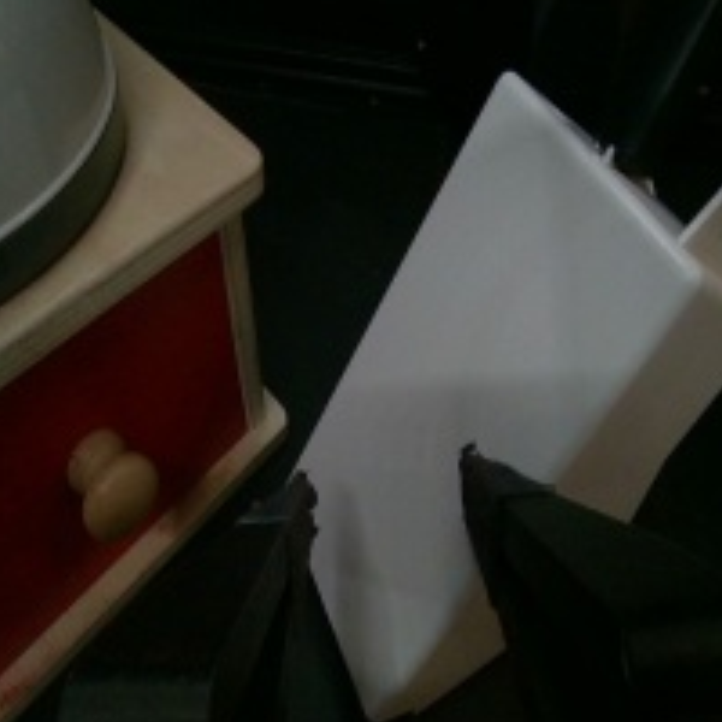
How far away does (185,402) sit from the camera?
213 millimetres

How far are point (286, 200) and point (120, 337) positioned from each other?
17.8 centimetres

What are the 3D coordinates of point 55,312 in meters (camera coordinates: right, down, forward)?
(-0.080, -0.009, 0.151)

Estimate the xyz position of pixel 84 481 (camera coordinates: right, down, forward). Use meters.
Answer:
(-0.087, 0.029, 0.179)

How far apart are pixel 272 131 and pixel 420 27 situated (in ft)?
0.49

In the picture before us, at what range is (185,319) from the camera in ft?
0.65

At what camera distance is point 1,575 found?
179mm

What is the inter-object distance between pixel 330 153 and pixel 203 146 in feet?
0.61

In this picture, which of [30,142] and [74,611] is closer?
[30,142]

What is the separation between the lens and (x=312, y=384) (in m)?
0.27

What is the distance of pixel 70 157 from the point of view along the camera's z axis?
15.6 centimetres

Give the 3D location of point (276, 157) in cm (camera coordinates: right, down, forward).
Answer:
(-5.3, -9.6, 36.3)

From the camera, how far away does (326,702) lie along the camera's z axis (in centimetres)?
19.9

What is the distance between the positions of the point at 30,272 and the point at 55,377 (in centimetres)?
2.6

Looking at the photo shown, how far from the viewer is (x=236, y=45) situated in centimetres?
41.9

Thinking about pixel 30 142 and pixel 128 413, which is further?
pixel 128 413

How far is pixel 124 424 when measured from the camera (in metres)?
0.19

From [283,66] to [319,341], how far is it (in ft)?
0.66

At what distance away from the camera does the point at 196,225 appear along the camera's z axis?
0.18 metres

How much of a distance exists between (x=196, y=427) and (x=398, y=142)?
217 mm
